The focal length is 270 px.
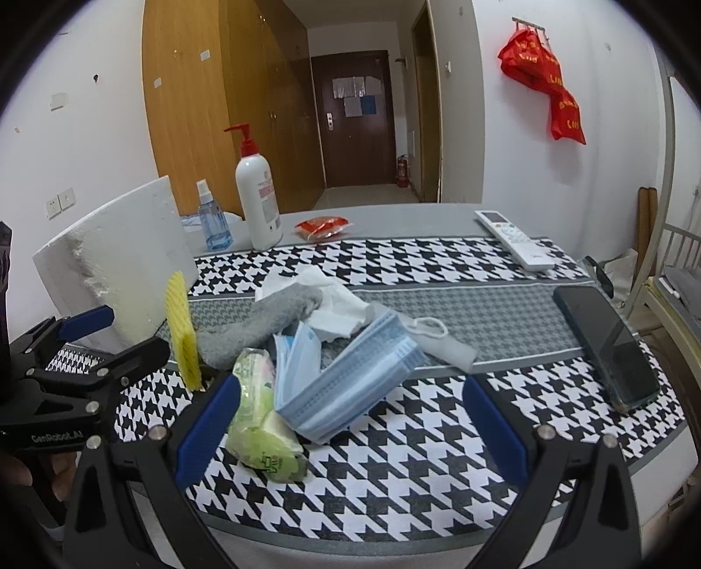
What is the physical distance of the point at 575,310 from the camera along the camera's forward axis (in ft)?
0.664

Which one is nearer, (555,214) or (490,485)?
(490,485)

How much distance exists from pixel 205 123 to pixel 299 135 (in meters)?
1.488

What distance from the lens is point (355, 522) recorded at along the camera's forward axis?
0.360 feet

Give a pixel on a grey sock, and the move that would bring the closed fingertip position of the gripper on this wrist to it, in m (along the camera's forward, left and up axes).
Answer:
(262, 324), offset (0.069, 0.069, 0.016)

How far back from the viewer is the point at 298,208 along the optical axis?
2379 millimetres

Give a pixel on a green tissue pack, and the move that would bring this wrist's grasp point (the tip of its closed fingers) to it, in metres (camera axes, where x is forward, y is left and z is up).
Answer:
(259,420), offset (0.006, 0.053, -0.033)

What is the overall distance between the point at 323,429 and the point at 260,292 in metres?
0.193

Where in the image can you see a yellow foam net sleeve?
(182,328)

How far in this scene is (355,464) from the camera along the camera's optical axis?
14.1cm

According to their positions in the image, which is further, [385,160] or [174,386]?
[385,160]

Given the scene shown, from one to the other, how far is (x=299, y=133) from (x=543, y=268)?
9.096 ft

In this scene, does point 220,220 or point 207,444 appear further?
point 220,220

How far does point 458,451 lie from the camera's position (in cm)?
13.8

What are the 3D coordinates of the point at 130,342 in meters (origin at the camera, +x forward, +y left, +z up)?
(0.215, 0.239, -0.049)

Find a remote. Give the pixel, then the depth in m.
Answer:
(512, 238), 0.314 m

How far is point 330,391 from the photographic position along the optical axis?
13.8cm

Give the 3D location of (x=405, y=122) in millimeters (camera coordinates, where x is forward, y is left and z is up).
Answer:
(3023, -744, 2381)

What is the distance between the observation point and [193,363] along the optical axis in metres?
0.181

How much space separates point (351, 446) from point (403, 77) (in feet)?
12.639

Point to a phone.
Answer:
[604, 345]

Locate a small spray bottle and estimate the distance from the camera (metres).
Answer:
(212, 218), 0.398 metres

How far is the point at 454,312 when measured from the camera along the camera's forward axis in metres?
0.242
